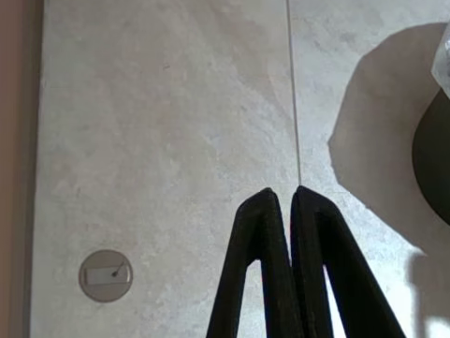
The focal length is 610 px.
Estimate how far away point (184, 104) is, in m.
0.716
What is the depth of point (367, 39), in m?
0.745
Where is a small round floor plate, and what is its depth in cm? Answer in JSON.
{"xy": [107, 277], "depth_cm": 66.2}
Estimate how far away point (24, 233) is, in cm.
65.7
